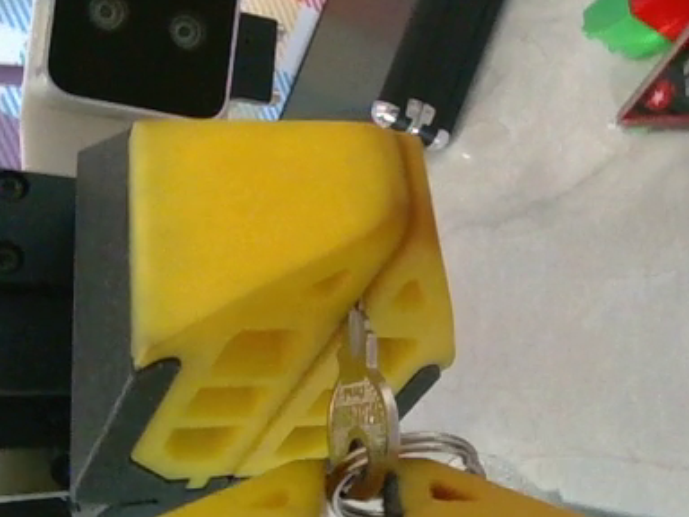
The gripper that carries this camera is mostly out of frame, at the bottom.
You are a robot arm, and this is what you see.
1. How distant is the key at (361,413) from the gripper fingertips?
13 mm
